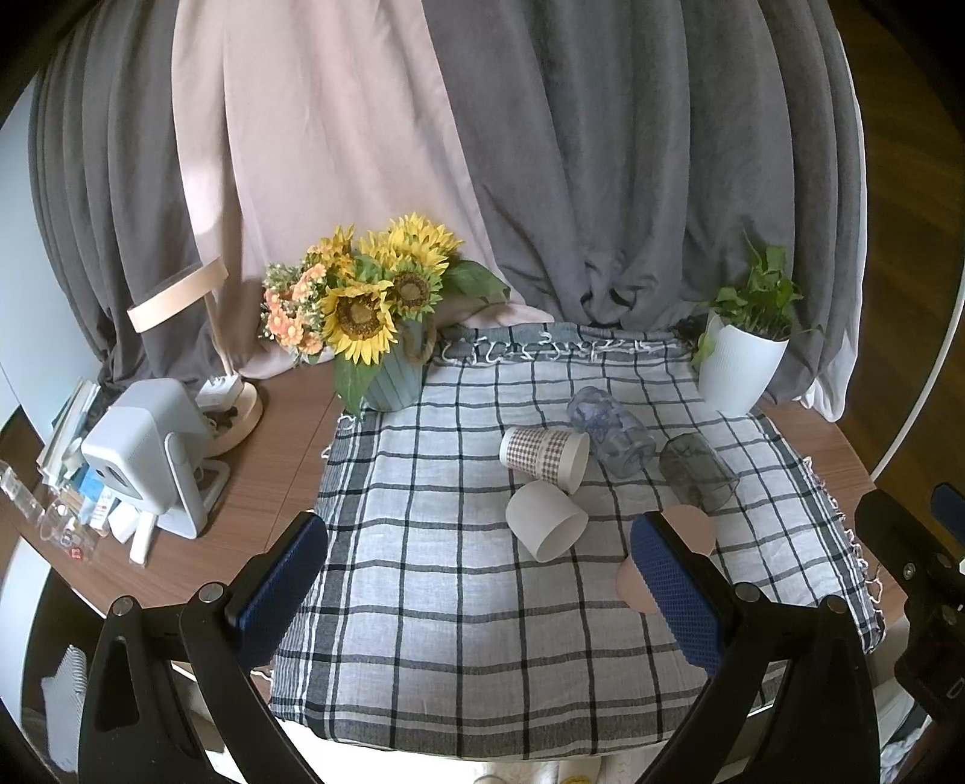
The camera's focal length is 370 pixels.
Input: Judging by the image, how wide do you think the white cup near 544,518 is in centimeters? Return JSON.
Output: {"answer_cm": 6.4}
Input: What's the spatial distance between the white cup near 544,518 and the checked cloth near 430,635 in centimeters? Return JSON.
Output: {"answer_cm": 16.1}
